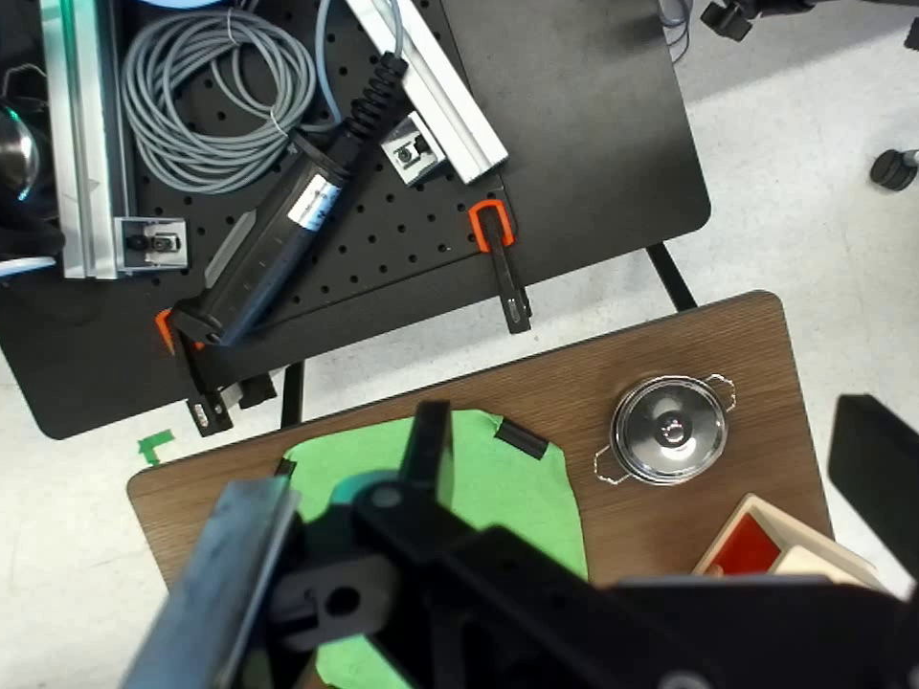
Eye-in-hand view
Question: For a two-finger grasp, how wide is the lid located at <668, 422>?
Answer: 10.1 cm.

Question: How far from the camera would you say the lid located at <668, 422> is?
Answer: 63.4 cm.

